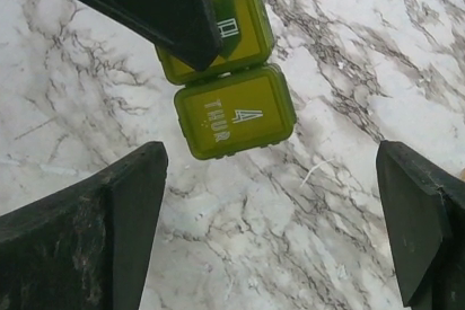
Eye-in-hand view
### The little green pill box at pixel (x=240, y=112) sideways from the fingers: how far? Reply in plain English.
1.1 centimetres to the left to line up with the little green pill box at pixel (x=240, y=112).

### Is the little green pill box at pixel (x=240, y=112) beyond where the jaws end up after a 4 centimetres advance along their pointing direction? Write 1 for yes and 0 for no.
0

